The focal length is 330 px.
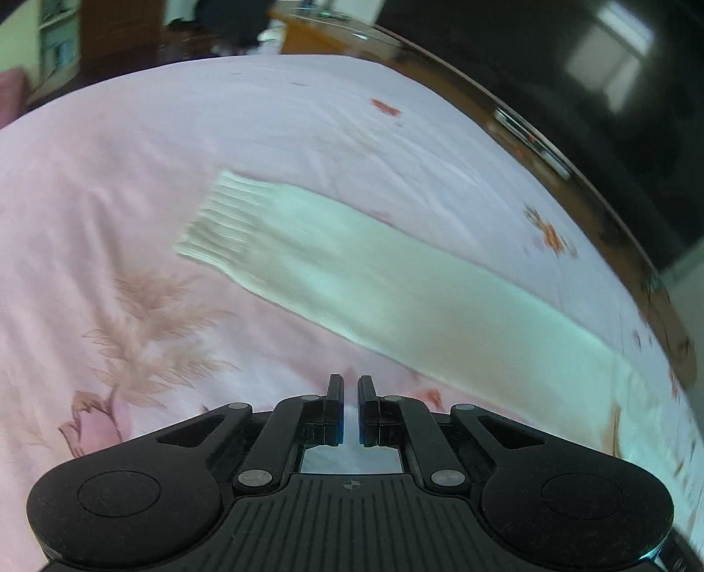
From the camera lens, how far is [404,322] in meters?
0.193

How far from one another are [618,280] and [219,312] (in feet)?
1.762

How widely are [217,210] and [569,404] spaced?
294 millimetres

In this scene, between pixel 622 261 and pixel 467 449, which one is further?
pixel 622 261

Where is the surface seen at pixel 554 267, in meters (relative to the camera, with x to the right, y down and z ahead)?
(0.216, -0.040, 0.305)

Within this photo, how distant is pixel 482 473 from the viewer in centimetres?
6.6

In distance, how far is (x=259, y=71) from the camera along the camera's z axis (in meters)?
0.281

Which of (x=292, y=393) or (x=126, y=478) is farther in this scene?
(x=292, y=393)

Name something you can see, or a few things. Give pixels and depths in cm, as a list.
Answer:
- pink flowered bedsheet [131,185]: 16.2 cm
- cream sweater sleeve [395,281]: 20.5 cm

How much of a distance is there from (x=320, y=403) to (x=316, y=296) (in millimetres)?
83

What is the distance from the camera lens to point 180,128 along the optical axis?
0.199 metres

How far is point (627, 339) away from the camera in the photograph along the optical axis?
1.045ft

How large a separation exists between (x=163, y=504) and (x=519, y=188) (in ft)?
1.474

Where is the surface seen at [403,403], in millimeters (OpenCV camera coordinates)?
(16, 31, 101)

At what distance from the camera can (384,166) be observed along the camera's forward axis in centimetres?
26.5

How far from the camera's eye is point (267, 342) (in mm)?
154

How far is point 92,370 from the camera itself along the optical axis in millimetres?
112

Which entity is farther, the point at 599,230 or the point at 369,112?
the point at 599,230
